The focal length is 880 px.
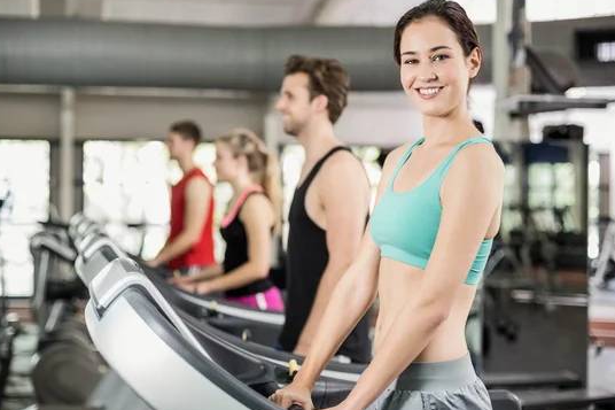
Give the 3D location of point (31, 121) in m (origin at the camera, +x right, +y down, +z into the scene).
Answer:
(-2.98, -0.90, 9.53)

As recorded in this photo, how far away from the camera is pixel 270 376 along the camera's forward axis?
150cm

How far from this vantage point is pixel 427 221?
1.16 m

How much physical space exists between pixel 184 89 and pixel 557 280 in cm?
306

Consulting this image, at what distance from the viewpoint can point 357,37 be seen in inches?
240

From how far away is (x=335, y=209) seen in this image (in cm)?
200

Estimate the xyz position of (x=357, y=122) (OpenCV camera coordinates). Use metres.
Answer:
(0.57, -0.94, 10.03)

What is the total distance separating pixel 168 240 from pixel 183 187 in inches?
10.9

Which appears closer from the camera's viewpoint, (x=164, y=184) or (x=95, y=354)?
(x=95, y=354)

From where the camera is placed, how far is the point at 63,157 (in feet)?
31.1

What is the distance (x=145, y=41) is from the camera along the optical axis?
606 cm

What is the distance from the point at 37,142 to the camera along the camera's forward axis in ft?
31.5

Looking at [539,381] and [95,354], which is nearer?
[539,381]

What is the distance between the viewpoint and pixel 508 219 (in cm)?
457

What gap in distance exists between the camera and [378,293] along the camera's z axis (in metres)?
1.36

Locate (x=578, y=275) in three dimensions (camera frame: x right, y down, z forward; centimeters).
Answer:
(141, 36, 456)

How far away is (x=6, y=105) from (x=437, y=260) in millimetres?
8969

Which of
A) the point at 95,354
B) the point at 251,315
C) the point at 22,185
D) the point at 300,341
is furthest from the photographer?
the point at 22,185

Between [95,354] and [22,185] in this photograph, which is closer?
[95,354]

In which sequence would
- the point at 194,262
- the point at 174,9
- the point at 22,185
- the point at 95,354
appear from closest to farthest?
the point at 194,262
the point at 95,354
the point at 174,9
the point at 22,185

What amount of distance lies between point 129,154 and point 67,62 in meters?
3.80

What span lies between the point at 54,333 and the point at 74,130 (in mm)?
4938

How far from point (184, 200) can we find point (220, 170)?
550 mm
